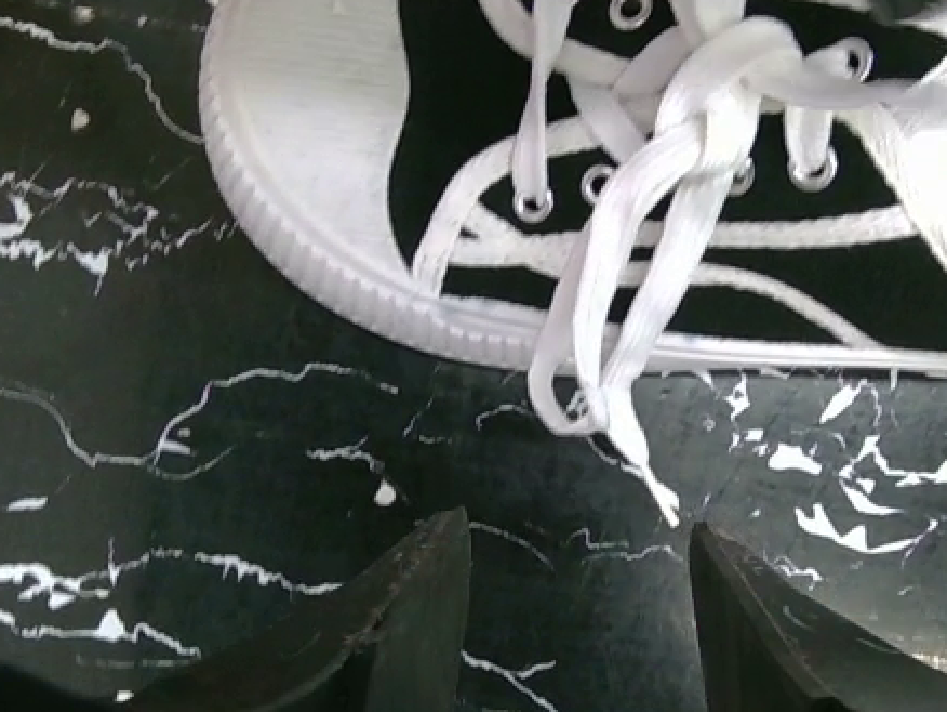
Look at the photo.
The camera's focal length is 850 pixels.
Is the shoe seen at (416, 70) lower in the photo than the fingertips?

no

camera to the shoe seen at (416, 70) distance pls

about 0.181 metres

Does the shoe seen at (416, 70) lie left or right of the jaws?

left

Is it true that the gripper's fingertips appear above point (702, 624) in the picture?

yes

